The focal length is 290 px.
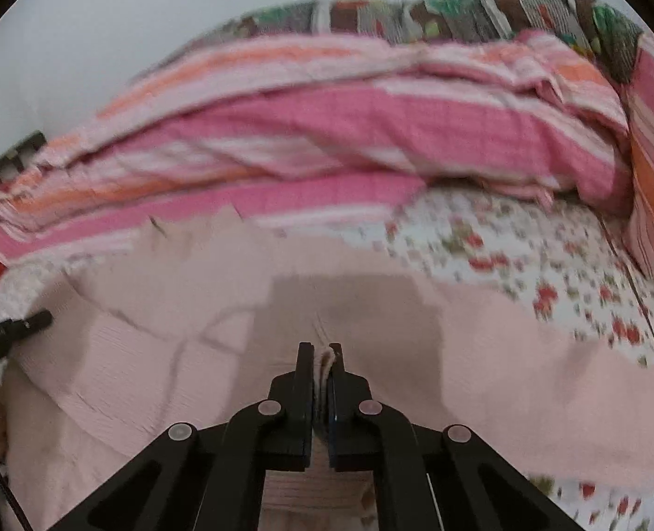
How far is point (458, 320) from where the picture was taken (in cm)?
16.5

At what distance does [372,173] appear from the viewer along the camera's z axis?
1.018ft

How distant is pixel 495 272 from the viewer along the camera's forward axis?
8.02 inches

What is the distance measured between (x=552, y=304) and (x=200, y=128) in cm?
40.1

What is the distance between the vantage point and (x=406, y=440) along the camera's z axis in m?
0.062

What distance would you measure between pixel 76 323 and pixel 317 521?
10.18 inches

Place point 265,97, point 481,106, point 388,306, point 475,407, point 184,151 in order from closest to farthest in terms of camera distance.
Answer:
point 475,407, point 388,306, point 481,106, point 265,97, point 184,151

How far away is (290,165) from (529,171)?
276 millimetres

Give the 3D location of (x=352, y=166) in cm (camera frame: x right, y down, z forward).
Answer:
(2.9, -11.2, 30.8)

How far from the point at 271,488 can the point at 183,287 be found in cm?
18.4

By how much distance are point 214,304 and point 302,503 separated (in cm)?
15.6

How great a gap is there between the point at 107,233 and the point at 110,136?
155 mm

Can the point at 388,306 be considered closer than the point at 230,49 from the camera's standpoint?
Yes

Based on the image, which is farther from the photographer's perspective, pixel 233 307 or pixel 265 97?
pixel 265 97

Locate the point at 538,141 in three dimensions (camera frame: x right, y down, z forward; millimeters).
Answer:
(228, -136, 225)

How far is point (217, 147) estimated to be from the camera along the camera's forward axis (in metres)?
0.309

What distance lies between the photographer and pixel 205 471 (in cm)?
5.8

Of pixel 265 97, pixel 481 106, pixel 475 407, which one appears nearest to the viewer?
pixel 475 407

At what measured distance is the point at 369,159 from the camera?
29.1 cm

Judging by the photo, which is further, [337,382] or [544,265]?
[544,265]

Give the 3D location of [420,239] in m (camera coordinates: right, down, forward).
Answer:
(0.084, -0.024, 0.250)

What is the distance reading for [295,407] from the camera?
7.8 centimetres

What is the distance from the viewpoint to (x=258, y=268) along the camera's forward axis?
0.760 feet
